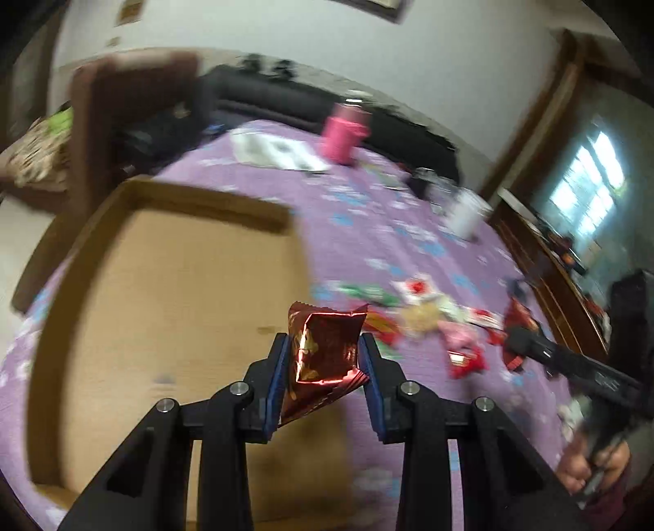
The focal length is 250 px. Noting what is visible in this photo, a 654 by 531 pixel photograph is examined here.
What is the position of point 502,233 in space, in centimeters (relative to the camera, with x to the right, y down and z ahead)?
(107.4, -25.1, 123.5)

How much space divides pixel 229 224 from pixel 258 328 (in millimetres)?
134

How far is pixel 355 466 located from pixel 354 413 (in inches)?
1.84

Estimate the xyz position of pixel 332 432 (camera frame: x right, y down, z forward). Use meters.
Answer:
(0.005, 0.119, 0.163)

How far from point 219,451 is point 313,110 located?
1.542 m

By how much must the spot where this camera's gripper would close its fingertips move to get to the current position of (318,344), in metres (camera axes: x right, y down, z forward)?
(-0.003, -0.005, -0.026)

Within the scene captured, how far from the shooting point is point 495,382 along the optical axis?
0.267 meters

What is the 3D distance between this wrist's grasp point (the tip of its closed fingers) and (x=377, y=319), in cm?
12.8

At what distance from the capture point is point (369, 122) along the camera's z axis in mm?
1309

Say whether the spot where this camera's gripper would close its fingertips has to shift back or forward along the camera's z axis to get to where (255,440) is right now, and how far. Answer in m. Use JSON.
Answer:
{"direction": "back", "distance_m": 0.068}

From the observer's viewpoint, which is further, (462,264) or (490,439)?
(462,264)

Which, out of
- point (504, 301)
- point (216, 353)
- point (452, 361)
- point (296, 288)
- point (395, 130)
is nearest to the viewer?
point (216, 353)

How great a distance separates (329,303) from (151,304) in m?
0.171

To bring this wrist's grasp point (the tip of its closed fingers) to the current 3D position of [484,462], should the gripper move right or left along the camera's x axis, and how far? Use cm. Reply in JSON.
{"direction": "right", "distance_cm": 4.2}

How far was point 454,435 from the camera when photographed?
6.2 centimetres

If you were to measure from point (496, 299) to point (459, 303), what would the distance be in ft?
0.494

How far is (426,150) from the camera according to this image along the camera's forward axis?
54.97 inches

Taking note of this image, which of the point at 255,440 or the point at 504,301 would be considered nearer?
the point at 255,440

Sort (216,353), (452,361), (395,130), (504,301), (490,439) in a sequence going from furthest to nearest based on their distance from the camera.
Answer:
1. (395,130)
2. (504,301)
3. (452,361)
4. (216,353)
5. (490,439)

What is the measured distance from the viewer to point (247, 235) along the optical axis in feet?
0.898

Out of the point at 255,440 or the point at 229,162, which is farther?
the point at 229,162

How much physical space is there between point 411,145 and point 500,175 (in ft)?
2.316

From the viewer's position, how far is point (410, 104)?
1.359 metres

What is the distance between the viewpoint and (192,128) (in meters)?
1.068

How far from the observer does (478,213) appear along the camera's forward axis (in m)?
0.495

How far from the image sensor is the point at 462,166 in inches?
64.14

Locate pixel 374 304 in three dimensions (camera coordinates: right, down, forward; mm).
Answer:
(56, 34, 279)
